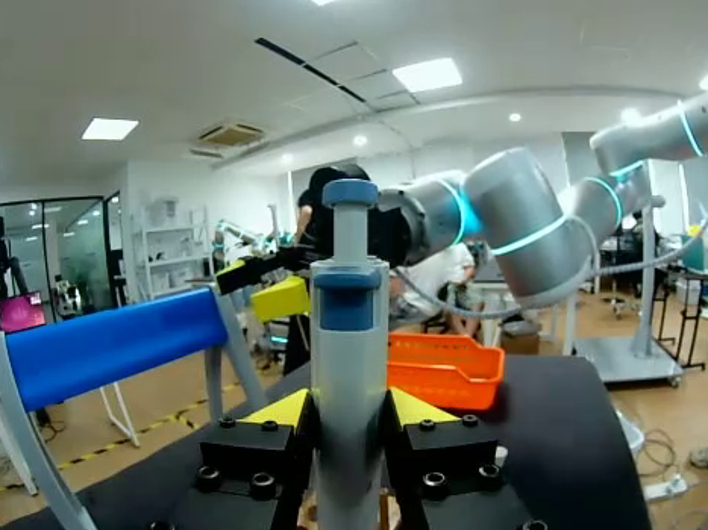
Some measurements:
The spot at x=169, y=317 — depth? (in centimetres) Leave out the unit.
30.5
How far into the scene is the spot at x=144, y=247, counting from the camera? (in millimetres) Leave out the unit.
3748
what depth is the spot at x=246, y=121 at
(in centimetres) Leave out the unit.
358.8
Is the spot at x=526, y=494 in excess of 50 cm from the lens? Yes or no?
no
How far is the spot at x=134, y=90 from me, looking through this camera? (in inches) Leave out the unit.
82.1
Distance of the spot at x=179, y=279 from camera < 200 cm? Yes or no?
no
